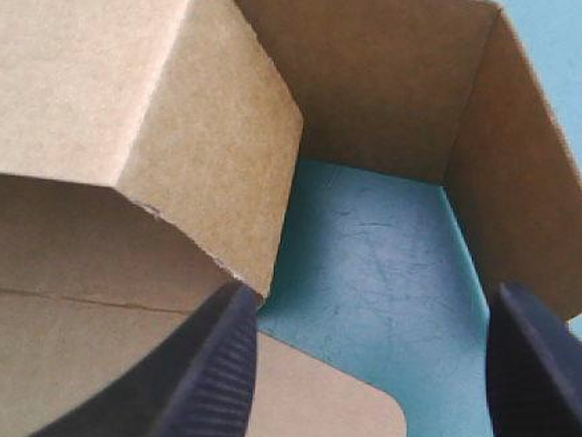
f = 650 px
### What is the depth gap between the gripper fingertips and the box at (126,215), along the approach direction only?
9.3in

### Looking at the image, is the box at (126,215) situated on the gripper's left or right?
left

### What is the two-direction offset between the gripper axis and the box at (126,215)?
left 5.4in and down 3.5in

